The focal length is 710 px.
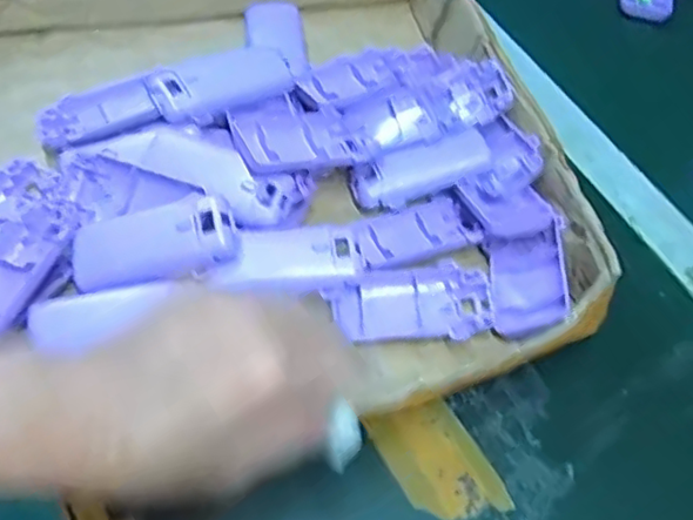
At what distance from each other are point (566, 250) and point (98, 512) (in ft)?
0.980

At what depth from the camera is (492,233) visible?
0.451m

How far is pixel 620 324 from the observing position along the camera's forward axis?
0.448m

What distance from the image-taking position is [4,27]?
1.728ft

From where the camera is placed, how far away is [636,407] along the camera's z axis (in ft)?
1.383

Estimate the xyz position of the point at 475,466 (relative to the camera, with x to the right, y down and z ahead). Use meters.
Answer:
(0.071, 0.114, 0.390)

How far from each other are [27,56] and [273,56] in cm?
18.4

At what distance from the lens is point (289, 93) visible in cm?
49.8

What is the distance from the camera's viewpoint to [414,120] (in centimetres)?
50.5

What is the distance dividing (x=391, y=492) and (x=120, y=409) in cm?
19.1

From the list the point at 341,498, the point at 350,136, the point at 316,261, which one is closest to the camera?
the point at 341,498

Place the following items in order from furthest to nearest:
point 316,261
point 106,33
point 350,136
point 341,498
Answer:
point 106,33
point 350,136
point 316,261
point 341,498

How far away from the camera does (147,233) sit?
1.348 ft

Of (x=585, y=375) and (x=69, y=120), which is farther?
(x=69, y=120)

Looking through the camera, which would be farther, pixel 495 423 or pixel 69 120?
pixel 69 120

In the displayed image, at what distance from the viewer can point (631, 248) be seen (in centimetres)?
47.4

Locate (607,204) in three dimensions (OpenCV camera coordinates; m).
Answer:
(0.180, -0.038, 0.487)

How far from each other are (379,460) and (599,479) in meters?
0.124

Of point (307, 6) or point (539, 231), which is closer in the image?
point (539, 231)

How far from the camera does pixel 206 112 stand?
0.474 metres

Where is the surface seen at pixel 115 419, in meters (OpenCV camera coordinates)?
(-0.076, 0.052, 0.233)

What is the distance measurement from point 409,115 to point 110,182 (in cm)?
20.8

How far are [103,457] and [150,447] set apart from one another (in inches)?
0.58
